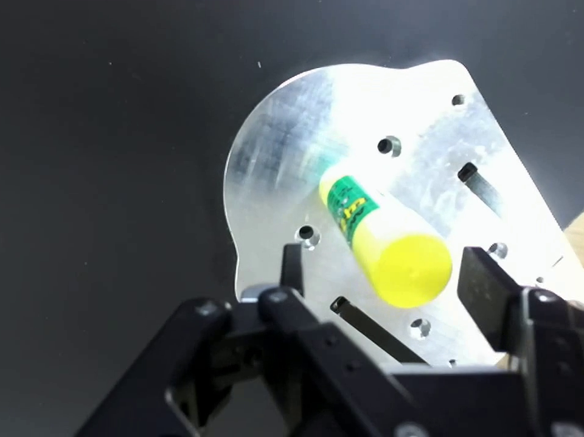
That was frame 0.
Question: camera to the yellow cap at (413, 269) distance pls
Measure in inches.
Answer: I'd say 6 inches.

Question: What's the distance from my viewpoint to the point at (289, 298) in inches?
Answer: The camera is 5 inches from the point at (289, 298).

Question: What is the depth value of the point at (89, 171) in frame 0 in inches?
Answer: The camera is 10 inches from the point at (89, 171) in frame 0.

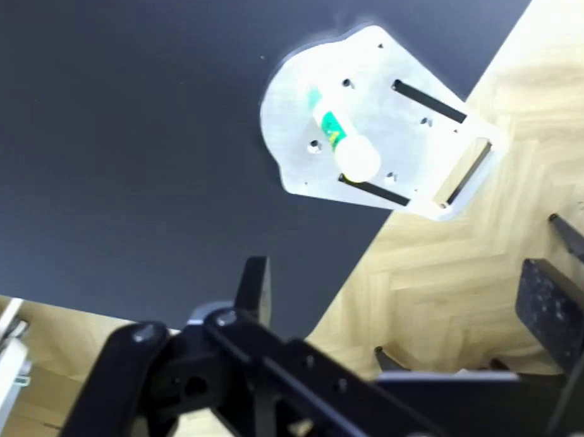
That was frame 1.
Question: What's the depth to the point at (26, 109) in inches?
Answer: About 17 inches from the camera.

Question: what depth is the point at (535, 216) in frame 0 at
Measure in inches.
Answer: 11 inches or so.

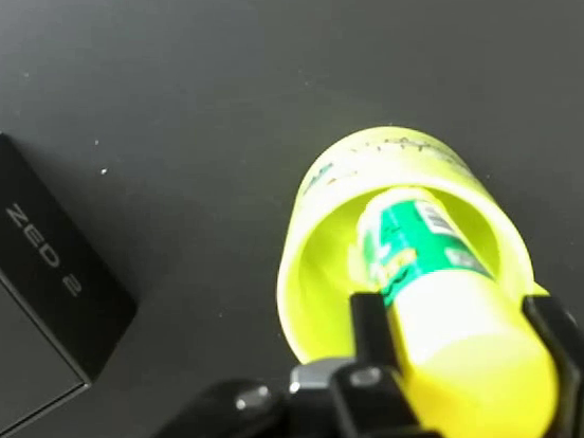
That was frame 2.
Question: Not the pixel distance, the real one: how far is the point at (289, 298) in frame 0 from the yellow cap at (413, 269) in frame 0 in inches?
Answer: Roughly 2 inches in a straight line.

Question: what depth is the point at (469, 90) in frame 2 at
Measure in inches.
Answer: Depth: 13 inches.

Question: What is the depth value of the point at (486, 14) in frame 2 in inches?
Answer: Around 13 inches.

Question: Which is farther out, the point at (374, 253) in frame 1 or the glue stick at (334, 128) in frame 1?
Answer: The point at (374, 253) in frame 1 is farther.

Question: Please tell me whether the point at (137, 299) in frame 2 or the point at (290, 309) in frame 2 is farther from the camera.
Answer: The point at (137, 299) in frame 2 is deeper.

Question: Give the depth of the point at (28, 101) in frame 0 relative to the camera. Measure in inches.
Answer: About 10 inches from the camera.

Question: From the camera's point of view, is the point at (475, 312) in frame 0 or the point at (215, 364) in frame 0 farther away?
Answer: Farther: the point at (475, 312) in frame 0

